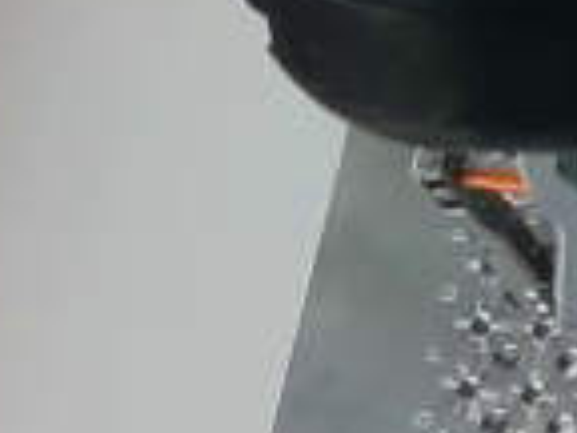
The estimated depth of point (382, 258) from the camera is 38.2 cm.
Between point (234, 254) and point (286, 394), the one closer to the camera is point (286, 394).
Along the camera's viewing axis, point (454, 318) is 36.1 cm out.
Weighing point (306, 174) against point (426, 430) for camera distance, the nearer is point (426, 430).
